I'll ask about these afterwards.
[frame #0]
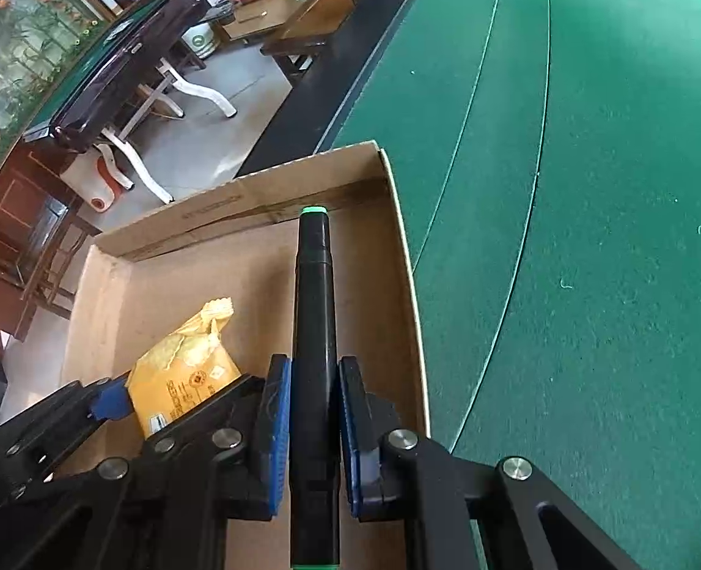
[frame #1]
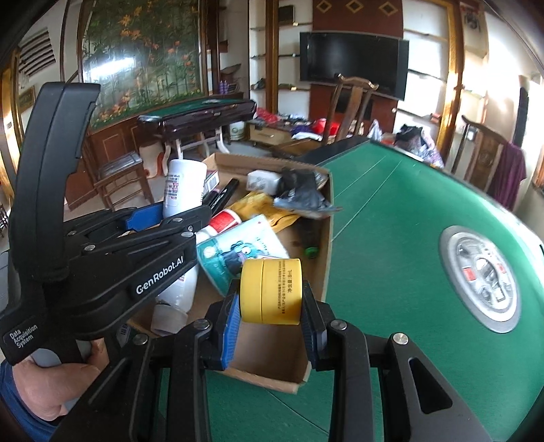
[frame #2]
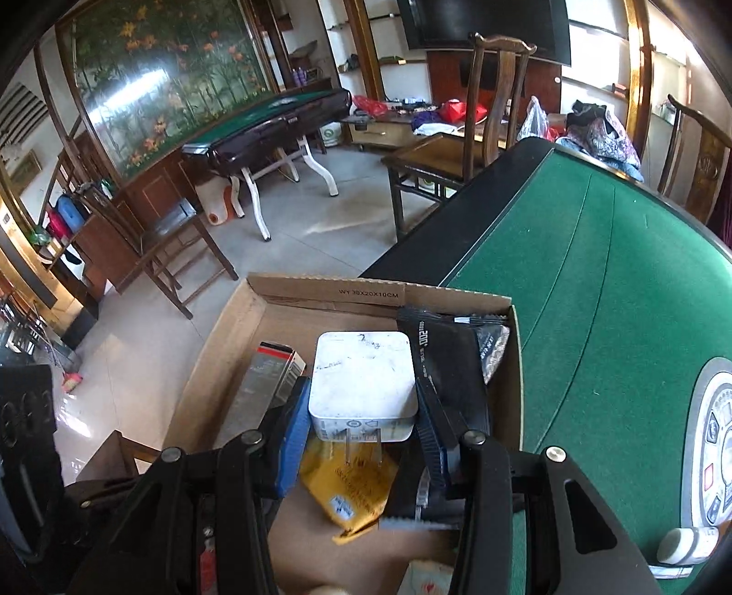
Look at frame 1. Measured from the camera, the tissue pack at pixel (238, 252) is 169 millimeters away.
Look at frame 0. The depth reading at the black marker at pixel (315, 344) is 117 millimeters.
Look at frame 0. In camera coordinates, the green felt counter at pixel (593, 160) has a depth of 161 millimeters.
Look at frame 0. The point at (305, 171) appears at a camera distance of 173 millimeters.
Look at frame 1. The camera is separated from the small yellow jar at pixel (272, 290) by 105 millimeters.
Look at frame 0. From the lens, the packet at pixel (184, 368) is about 143 millimeters away.
